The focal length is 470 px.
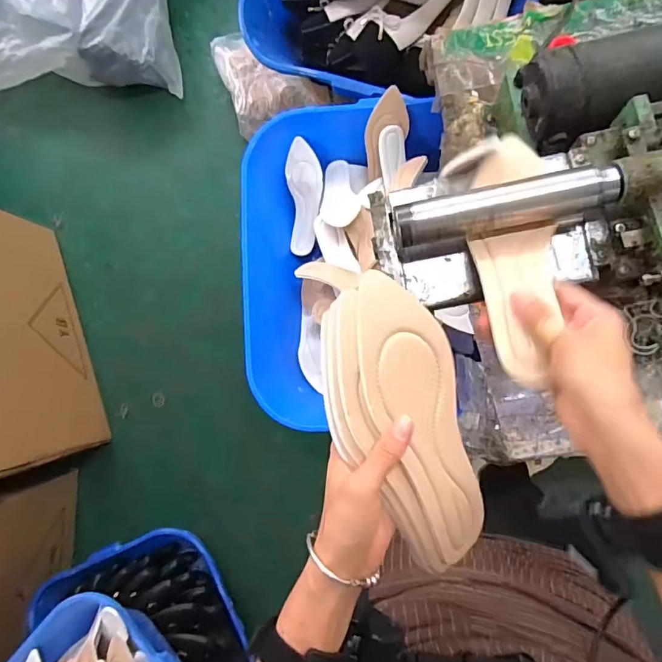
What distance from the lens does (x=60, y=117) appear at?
1.390 meters

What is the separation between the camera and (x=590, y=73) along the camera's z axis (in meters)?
0.451

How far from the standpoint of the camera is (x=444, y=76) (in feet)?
2.188

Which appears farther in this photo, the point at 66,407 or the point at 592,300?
the point at 66,407

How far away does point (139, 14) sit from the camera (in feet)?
4.169

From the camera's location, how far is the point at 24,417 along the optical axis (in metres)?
1.116

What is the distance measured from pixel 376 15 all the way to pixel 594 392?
0.783m

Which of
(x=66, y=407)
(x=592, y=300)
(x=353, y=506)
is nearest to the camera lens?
(x=353, y=506)

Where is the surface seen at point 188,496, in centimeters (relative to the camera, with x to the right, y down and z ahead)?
(-40.3, 46.5, 132.3)

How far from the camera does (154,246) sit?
1428 mm

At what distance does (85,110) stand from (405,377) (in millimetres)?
1494

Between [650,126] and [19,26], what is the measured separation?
63.36 inches

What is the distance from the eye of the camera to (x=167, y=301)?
1.424 m

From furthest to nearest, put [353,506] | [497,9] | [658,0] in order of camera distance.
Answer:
1. [497,9]
2. [658,0]
3. [353,506]

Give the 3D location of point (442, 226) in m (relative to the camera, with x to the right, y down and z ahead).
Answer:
(0.093, -0.088, 0.390)

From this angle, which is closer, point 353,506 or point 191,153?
point 353,506

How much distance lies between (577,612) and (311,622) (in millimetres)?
295

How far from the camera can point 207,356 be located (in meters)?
1.379

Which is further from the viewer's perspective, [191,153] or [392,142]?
[191,153]

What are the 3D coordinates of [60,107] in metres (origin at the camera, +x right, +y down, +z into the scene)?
(-0.824, -0.681, 1.382)

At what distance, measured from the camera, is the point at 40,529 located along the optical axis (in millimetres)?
1239

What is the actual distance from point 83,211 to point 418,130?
1.093 metres

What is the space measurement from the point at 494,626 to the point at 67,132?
1.628 m
